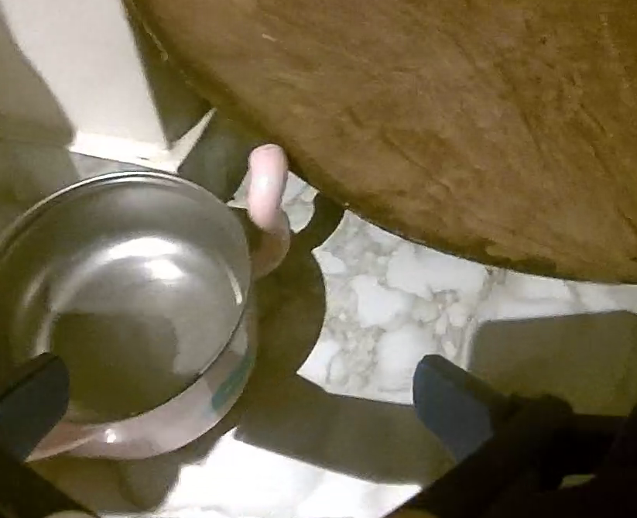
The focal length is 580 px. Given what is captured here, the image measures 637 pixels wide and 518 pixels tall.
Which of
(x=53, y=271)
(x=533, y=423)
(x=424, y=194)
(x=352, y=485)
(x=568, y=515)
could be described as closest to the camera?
(x=568, y=515)

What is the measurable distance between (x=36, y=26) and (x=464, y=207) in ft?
0.748

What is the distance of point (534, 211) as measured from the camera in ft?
0.848

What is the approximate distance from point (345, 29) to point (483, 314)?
6.45 inches

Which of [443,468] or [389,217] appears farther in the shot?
[389,217]

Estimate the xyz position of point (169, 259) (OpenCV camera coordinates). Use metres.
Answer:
(-0.060, 0.001, 0.228)

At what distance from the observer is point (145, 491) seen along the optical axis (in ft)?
0.805

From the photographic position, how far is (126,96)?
0.877 ft

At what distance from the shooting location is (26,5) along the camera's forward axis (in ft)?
0.761

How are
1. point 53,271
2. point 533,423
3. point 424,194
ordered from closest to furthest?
point 533,423
point 53,271
point 424,194

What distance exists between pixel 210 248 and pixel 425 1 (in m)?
0.121

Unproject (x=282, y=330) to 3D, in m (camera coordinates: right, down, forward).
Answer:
(-0.018, 0.036, 0.294)

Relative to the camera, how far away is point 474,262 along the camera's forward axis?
0.308 meters

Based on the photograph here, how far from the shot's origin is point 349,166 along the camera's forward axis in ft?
0.875

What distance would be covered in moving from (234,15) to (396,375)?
180 millimetres

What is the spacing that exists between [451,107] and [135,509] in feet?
0.736

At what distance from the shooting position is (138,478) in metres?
0.249

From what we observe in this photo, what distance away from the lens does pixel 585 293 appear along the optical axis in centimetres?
29.4

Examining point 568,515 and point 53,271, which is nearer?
point 568,515

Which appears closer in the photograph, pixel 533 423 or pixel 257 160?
pixel 533 423

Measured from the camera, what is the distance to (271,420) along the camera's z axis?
26.6 centimetres

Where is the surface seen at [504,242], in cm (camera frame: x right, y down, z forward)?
(9.5, -0.7, 28.5)

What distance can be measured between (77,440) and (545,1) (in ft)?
0.747
